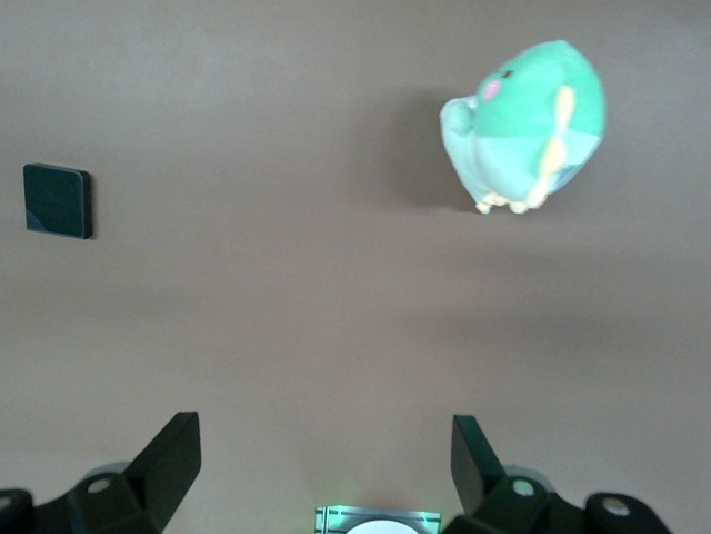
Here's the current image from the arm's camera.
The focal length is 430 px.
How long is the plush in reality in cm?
16.3
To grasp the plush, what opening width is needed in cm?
11.2
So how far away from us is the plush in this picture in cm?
34.6
